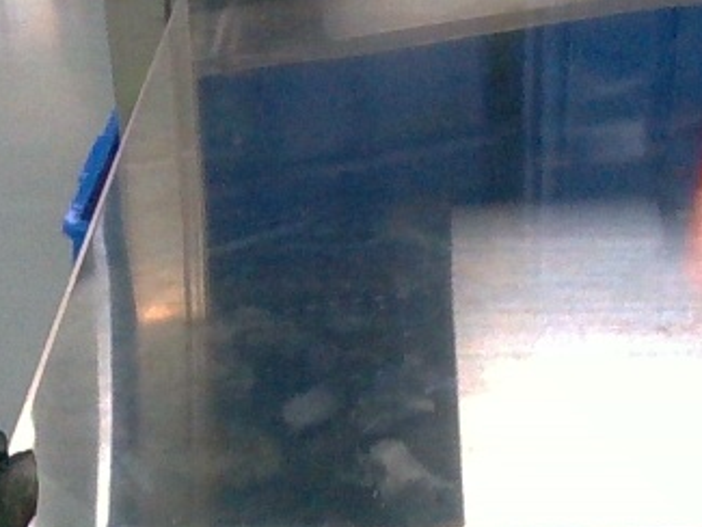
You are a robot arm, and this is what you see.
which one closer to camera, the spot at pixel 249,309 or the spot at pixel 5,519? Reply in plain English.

Looks like the spot at pixel 5,519.

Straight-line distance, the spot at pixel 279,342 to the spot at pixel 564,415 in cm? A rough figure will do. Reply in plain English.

approx 9 cm

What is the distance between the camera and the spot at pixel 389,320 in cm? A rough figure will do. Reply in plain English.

I'd say 28 cm.

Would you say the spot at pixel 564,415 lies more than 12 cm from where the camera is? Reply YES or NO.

YES

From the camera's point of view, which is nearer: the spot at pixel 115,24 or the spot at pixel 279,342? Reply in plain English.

The spot at pixel 279,342 is in front.

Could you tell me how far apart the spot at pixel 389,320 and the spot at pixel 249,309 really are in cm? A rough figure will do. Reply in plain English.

It comes to 5 cm.

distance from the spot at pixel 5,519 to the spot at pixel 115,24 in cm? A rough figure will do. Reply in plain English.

About 64 cm apart.

